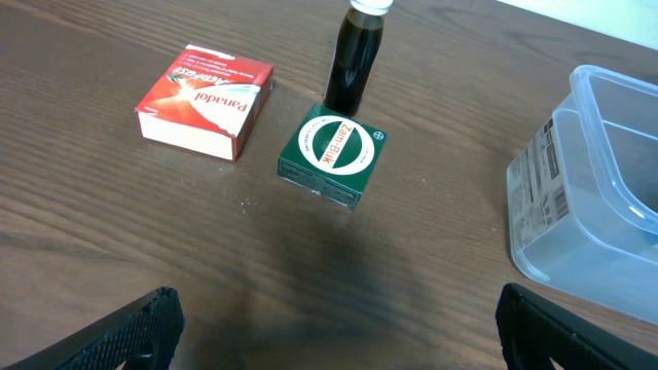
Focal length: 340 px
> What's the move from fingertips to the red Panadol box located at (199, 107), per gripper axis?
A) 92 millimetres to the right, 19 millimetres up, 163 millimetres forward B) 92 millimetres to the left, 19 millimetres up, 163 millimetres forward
B
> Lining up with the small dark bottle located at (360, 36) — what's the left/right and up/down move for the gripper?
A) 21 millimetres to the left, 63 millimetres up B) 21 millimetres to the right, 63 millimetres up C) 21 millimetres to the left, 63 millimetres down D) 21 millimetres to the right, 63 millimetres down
B
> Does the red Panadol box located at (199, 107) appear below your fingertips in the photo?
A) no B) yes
A
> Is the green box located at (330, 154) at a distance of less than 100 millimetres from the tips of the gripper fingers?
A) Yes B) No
B
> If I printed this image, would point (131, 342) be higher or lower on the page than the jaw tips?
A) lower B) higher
A
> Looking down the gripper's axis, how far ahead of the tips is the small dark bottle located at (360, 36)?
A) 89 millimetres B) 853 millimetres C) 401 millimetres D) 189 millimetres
D
